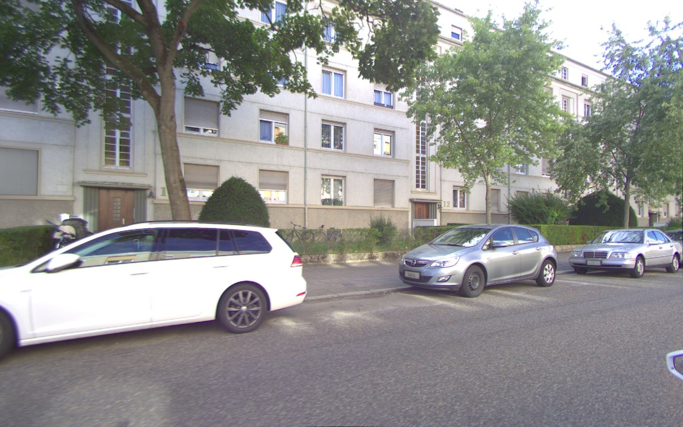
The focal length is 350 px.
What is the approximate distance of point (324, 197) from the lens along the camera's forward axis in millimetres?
19789

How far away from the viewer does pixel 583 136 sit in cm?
2147

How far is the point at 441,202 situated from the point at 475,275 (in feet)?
58.2

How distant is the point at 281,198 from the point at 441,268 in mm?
13159

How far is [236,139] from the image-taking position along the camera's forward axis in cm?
1747

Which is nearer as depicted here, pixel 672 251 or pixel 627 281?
pixel 627 281

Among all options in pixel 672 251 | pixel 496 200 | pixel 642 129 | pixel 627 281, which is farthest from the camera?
pixel 496 200

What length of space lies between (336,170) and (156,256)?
1645cm

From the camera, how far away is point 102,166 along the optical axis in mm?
14823

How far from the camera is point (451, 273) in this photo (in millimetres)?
7031

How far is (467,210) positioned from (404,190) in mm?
6104

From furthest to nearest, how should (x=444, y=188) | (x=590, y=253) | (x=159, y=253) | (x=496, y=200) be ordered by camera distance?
1. (x=496, y=200)
2. (x=444, y=188)
3. (x=590, y=253)
4. (x=159, y=253)

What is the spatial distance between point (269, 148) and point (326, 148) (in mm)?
3329

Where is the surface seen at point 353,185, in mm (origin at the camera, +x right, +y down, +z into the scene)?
(558, -1772, 20906)

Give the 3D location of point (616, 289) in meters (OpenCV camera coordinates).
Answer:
(5.79, 1.49, 7.45)

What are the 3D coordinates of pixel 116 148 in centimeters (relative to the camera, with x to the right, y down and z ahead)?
(-1004, -284, 1546)

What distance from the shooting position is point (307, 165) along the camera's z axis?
765 inches

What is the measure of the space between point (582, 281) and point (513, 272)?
202cm

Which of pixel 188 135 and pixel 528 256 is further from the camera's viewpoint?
pixel 188 135

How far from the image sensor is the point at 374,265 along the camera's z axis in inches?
431

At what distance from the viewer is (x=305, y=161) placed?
63.5 ft

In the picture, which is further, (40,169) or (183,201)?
(40,169)

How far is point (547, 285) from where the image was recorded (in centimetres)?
784
